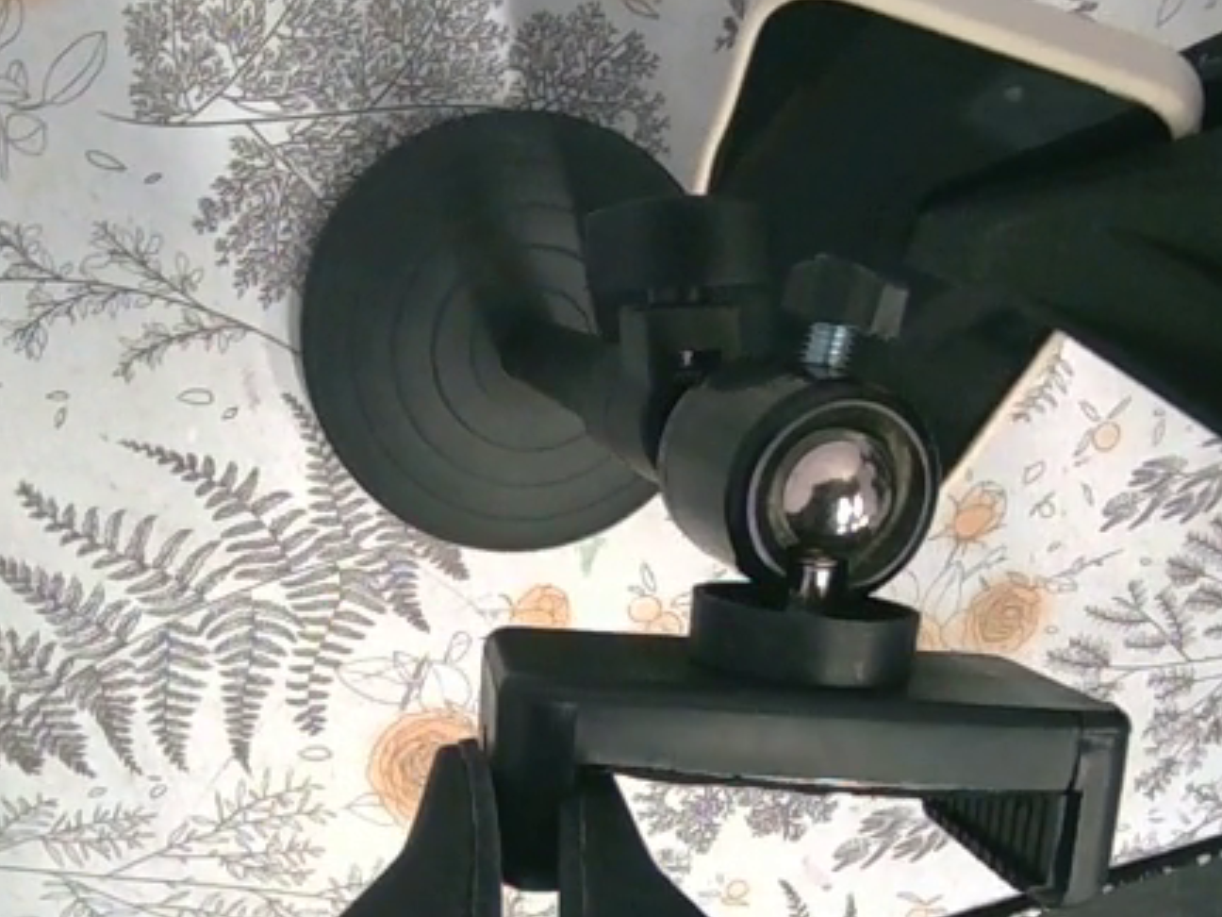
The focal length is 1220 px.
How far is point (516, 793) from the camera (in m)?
0.129
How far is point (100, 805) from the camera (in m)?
0.351
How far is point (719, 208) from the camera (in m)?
0.179
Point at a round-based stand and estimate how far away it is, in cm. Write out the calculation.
Pixel: (451, 264)
Edges: (467, 544), (500, 112)
Apparent size = sqrt((500 - 467)^2 + (544 - 112)^2) = 433 px
Real size: about 11.0 cm
Distance = focal length * real size / apparent size = 1220 * 11.0 / 433 = 31.0 cm
